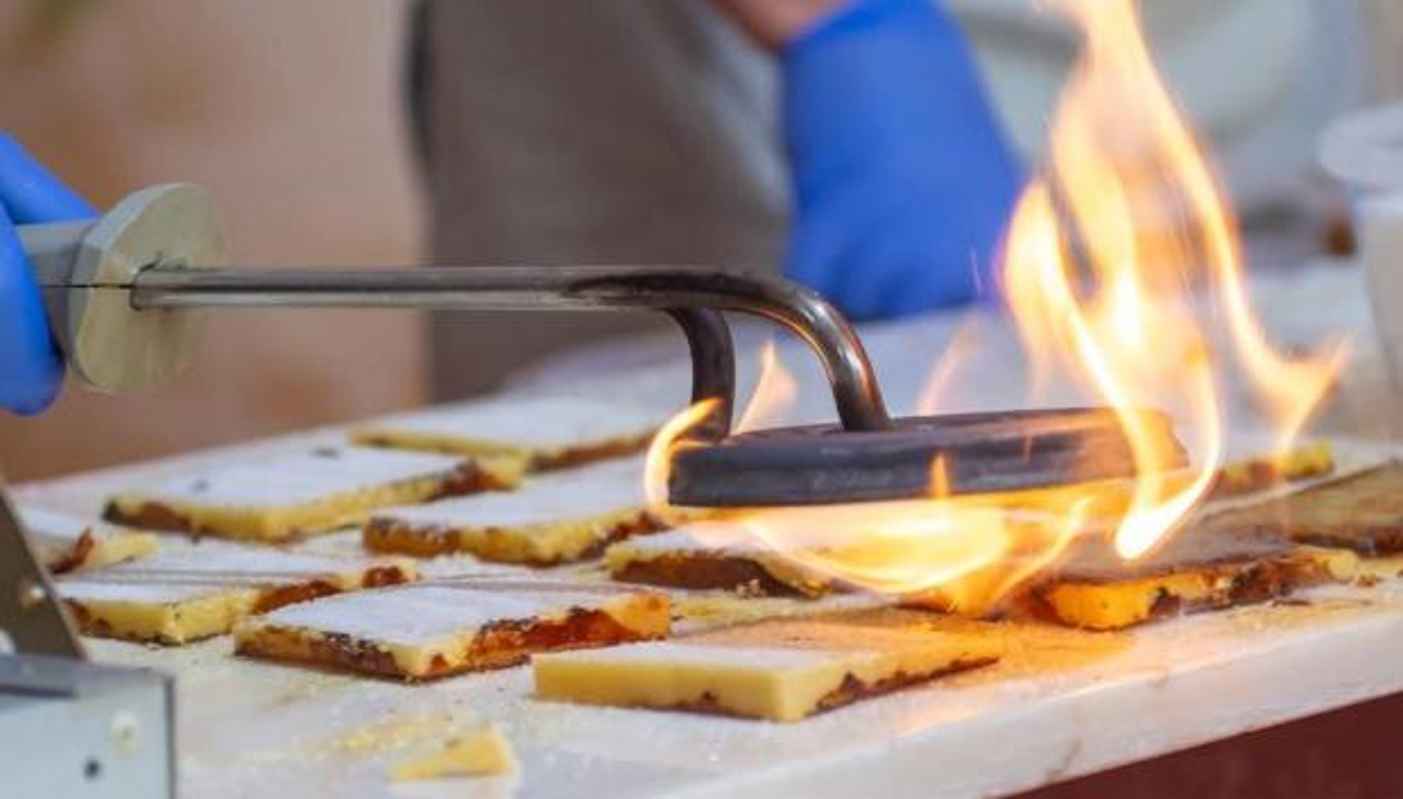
depth from camera for the yellow nougat block at pixel 759,666
Answer:
about 83.4 cm
How far off is the charred metal surface from whoever took this picture?
Answer:
about 83.5 cm
What's the end-to-end length of the charred metal surface?
Answer:
about 10.6 cm
